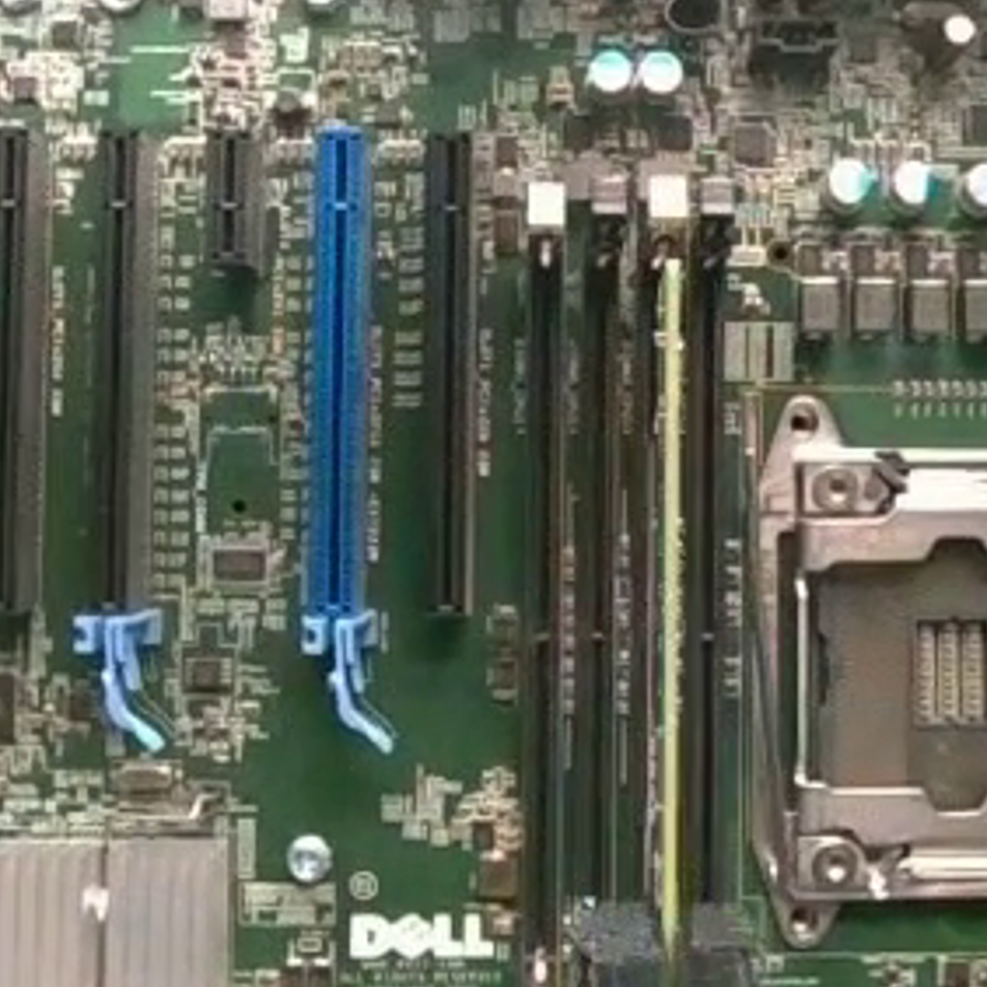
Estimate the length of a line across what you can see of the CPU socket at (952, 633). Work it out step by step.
Physical size ~ 8.3 cm
Edge pixels: (952, 453), (952, 897)
Size in pixels = 897 - 453 = 444 px
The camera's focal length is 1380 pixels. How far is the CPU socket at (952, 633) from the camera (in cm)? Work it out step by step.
Depth = focal length * physical size / size in pixels = 1380 * 8.3 / 444 = 25.8 cm
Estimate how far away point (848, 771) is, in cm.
26.0
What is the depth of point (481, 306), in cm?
26.5
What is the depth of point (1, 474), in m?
0.25
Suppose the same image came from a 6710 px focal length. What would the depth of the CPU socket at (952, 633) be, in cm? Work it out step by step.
Depth = focal length * physical size / size in pixels = 6710 * 8.3 / 444 = 125.4 cm
